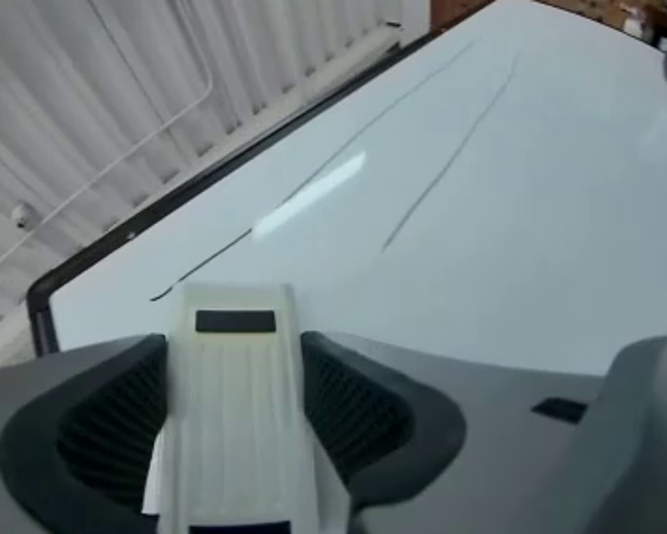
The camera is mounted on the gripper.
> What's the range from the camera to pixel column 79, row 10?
approximately 54.0 cm
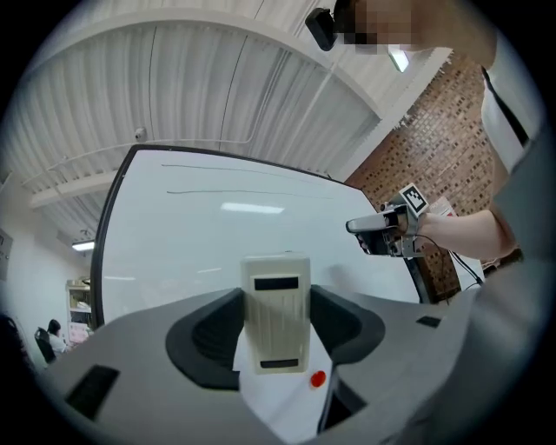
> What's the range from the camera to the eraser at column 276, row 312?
approximately 9.5 cm
